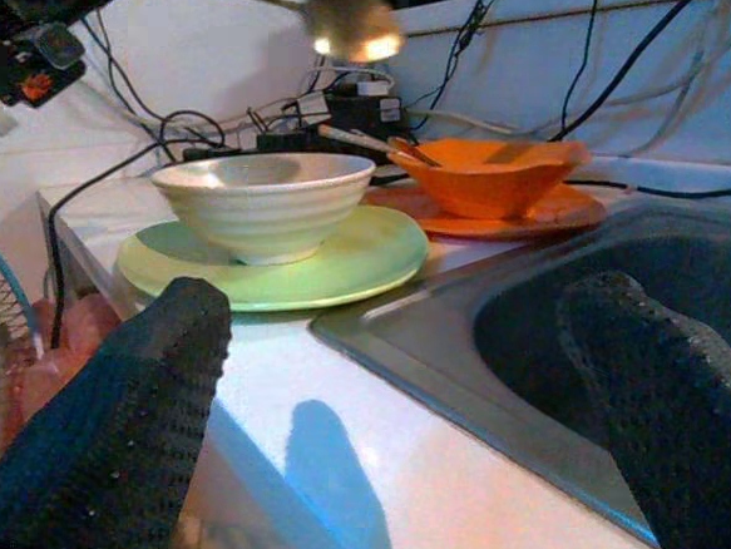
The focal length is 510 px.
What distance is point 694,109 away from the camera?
1.637ft

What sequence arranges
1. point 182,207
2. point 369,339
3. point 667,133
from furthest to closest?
point 667,133 > point 182,207 > point 369,339

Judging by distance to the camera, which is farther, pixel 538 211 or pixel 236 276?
pixel 538 211

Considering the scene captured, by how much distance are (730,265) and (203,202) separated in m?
0.417

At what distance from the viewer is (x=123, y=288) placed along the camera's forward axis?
34.9 centimetres

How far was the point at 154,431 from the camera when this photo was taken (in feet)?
0.223

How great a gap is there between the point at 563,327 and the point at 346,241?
293mm

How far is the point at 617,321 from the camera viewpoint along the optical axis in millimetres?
81

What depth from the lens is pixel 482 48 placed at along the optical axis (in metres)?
0.673

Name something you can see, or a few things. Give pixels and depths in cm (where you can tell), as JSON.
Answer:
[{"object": "orange bowl", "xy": [488, 173]}, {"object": "spoon", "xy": [342, 23]}, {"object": "green plate", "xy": [342, 260], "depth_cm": 35.0}]

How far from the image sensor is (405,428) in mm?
198

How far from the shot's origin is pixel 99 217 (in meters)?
0.554

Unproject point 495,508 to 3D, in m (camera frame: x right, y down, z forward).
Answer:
(0.041, 0.073, 0.159)

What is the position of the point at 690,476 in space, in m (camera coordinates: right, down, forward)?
(0.043, 0.027, 0.066)

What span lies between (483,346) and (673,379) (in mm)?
215

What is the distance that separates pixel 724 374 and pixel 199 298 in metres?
0.079

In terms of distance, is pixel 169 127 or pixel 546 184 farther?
pixel 169 127

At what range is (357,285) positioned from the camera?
30.3 cm
